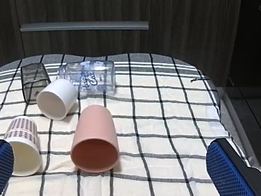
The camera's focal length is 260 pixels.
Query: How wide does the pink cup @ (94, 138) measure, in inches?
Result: roughly 2.5in
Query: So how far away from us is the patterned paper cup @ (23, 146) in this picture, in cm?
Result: roughly 36.0cm
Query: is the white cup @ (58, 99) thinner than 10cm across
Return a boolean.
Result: true
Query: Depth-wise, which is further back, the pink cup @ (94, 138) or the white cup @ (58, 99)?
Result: the white cup
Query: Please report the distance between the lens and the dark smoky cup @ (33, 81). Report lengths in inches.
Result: roughly 21.1in
